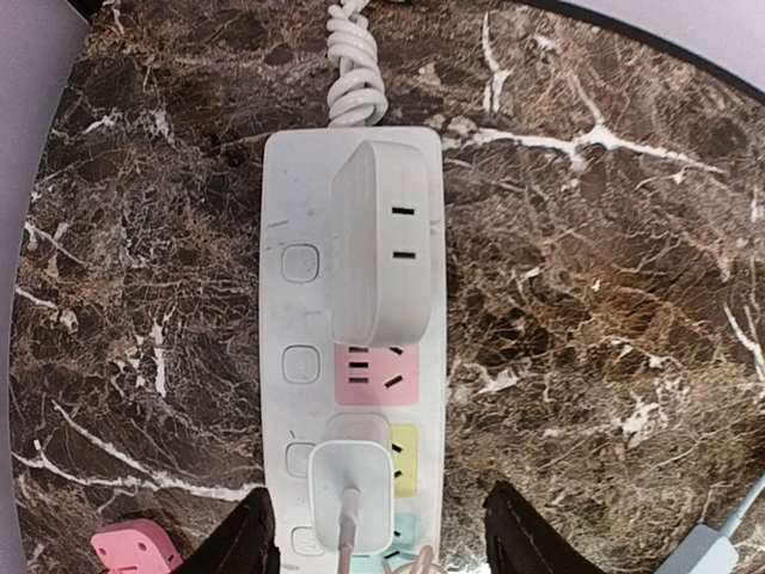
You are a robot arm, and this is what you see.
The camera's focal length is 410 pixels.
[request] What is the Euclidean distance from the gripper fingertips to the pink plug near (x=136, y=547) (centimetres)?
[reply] About 18.6 centimetres straight-line.
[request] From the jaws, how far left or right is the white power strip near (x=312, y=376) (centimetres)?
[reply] Should be 2.7 centimetres left.
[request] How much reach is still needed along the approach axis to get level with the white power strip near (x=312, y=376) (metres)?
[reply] I'd say 0.073 metres.
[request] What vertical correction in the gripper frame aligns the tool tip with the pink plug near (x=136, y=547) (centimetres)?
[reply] Move the gripper 12.0 centimetres down.
